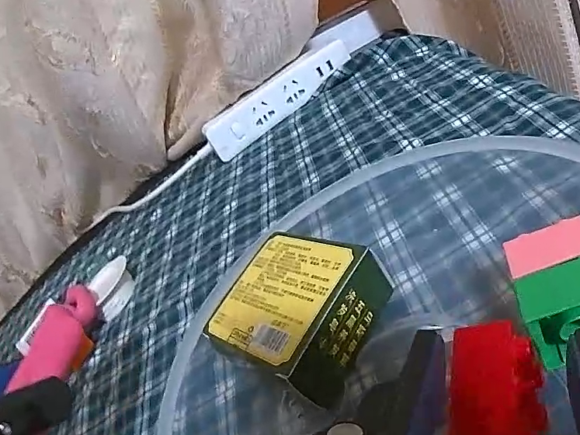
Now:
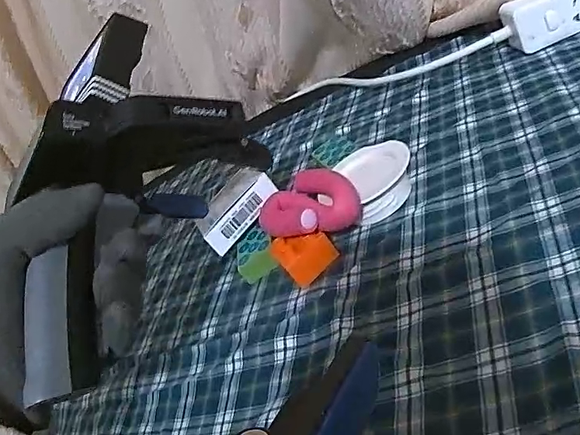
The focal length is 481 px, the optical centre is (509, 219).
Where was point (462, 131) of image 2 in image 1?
[168, 239]
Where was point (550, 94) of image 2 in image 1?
[222, 196]
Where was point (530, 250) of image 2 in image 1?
[172, 318]
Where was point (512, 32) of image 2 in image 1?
[211, 147]
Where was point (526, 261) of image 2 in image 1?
[169, 326]
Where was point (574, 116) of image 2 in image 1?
[226, 211]
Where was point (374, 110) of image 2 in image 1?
[131, 231]
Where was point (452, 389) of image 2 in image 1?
[125, 414]
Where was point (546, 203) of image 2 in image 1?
[188, 283]
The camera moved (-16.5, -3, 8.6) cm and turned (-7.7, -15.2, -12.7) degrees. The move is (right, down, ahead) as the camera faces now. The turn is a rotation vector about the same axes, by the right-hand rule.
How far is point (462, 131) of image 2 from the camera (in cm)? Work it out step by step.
Match in image 1: (168, 239)
Lens distortion: too large to triangulate
Depth ≈ 33.3 cm
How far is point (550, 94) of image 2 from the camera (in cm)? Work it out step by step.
Match in image 1: (222, 196)
Lens distortion: too large to triangulate
Depth ≈ 33.2 cm
